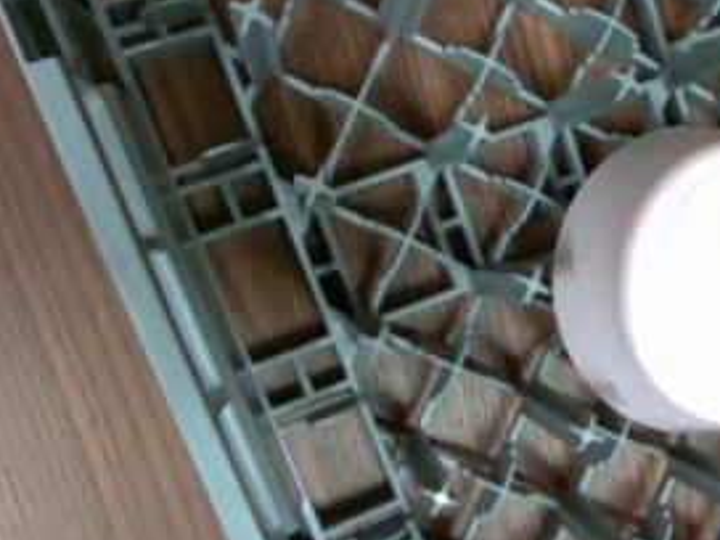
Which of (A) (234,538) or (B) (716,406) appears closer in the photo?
(A) (234,538)

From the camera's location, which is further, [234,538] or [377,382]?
[377,382]

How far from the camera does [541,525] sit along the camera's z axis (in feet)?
1.193

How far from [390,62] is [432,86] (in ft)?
0.062

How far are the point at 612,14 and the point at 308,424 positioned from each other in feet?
0.688

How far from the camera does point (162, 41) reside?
34.2 centimetres

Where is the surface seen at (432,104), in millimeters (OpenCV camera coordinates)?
(31, -67, 356)

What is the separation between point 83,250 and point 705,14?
0.875ft

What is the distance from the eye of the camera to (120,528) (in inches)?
14.04

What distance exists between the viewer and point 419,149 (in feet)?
1.154

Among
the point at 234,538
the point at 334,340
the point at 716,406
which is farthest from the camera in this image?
the point at 334,340

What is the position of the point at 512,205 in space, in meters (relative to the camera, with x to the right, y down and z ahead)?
(0.063, -0.027, 0.352)

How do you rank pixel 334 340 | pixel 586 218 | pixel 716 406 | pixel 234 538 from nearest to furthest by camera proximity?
pixel 234 538 → pixel 716 406 → pixel 586 218 → pixel 334 340

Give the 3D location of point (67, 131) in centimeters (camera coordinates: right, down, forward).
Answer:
(-7.3, -3.5, 24.7)

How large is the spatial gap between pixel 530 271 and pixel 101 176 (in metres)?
0.165

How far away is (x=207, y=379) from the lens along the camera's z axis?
25.8 centimetres

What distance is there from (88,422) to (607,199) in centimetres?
21.4

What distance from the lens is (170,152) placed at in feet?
1.142

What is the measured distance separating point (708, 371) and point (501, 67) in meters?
0.152

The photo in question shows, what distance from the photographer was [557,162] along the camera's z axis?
352 millimetres

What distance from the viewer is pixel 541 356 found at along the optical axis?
35.7 centimetres

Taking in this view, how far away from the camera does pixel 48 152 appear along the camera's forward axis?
0.353 meters
